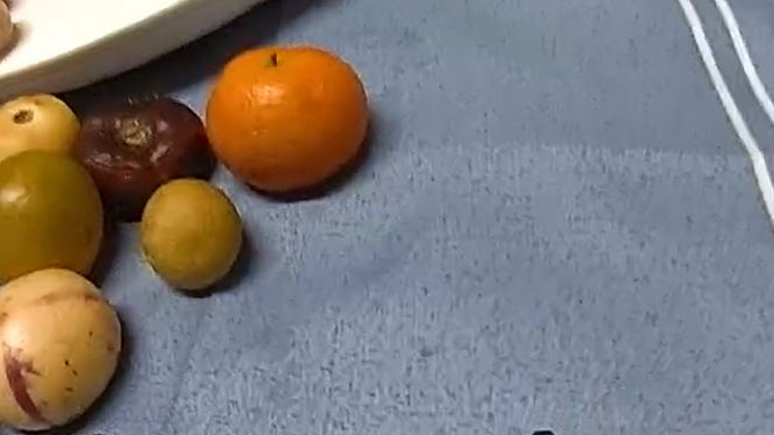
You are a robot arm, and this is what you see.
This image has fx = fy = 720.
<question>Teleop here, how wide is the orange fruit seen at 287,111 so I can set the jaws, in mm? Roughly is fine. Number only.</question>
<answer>44</answer>
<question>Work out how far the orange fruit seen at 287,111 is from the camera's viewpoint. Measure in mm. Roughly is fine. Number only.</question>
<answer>178</answer>
